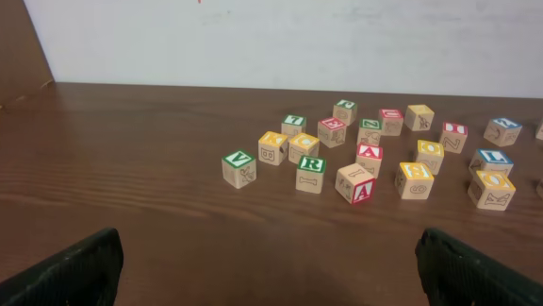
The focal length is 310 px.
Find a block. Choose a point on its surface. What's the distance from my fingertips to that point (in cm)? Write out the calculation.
Where the fingertips would meet: at (264, 245), depth ≈ 9.5 cm
Block: at (238, 161), depth ≈ 36.0 cm
Forward = object depth − fingertip depth = 36.0 − 9.5 = 26.5 cm
Right of the fingertips ≈ -3.2 cm
Down from the fingertips ≈ -0.5 cm
Distance = √(forward² + right² + down²) = √(26.5² + (-3.2)² + (-0.5)²) = 26.7 cm
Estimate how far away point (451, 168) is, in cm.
39.5
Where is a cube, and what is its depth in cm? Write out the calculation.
Location: (492, 190)
Opposite edges: (482, 208), (500, 172)
Size in pixels = √((500 − 482)² + (208 − 172)²) = 40 px
Real size ≈ 4.3 cm
Depth = focal length × real size ÷ size in pixels = 310 × 4.3 ÷ 40 = 33.3 cm
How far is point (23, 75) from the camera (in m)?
0.614
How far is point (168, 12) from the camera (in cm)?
58.2
